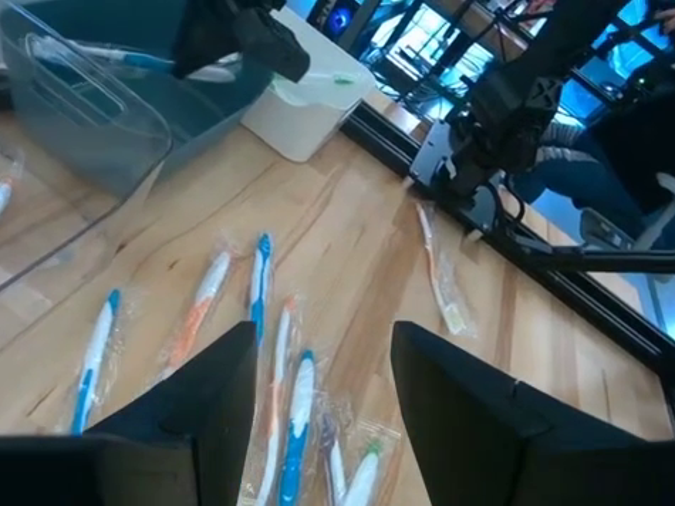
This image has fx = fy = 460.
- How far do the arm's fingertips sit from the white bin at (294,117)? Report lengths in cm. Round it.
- around 38 cm
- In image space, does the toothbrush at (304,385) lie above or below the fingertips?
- below
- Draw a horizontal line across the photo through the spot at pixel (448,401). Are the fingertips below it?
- no
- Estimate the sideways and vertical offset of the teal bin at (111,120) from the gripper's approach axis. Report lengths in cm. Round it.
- left 12 cm, up 4 cm
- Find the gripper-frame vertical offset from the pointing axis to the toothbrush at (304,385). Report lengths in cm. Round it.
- down 14 cm
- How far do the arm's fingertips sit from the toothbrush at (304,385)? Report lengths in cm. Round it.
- around 23 cm
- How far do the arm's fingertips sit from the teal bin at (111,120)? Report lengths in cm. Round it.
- around 24 cm
